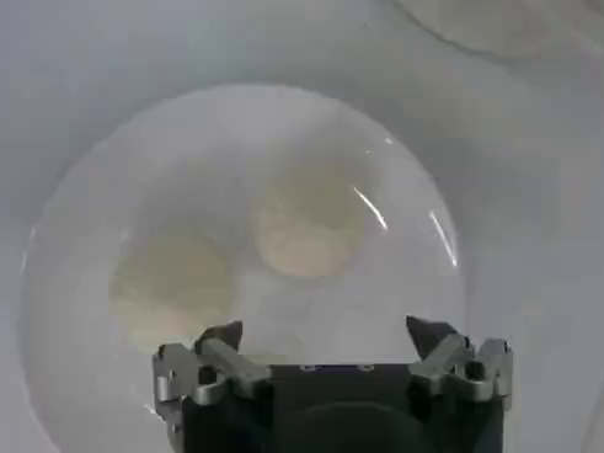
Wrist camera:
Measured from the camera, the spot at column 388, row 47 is 306 mm away.
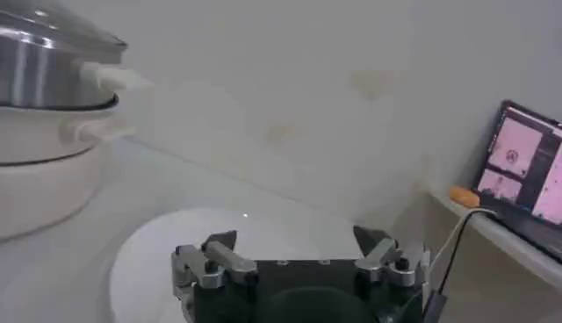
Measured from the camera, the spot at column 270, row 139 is 664 mm away.
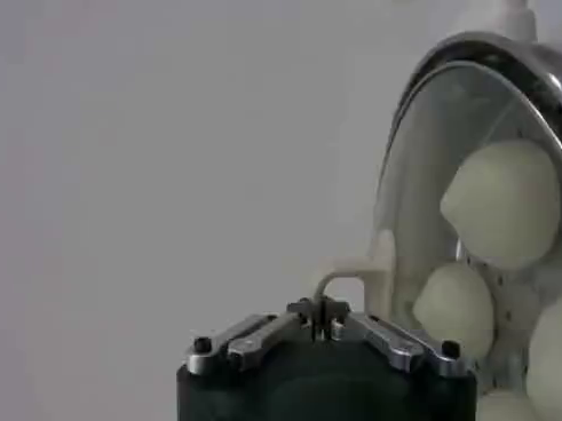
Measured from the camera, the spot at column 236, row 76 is 514 mm away.
